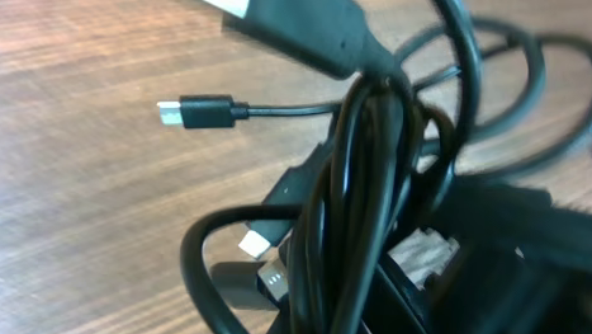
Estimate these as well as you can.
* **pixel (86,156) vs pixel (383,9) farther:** Pixel (383,9).
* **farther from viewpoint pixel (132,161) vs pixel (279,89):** Pixel (279,89).
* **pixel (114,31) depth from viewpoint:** 0.222 m.
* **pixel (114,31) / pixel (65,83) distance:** 0.037 m.
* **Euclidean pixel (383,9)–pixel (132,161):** 0.196 m.
